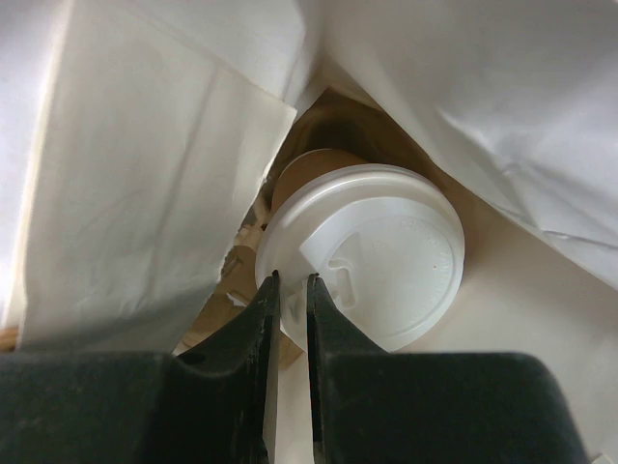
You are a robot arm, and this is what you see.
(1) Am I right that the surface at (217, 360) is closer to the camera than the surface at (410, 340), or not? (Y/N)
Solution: Y
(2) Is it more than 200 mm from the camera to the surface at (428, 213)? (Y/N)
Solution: N
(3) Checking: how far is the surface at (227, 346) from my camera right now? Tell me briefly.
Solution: About 81 mm.
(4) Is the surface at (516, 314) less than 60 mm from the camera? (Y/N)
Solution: N
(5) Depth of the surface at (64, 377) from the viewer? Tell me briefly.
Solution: About 33 mm.
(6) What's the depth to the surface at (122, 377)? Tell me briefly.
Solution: The camera is 33 mm from the surface at (122, 377).
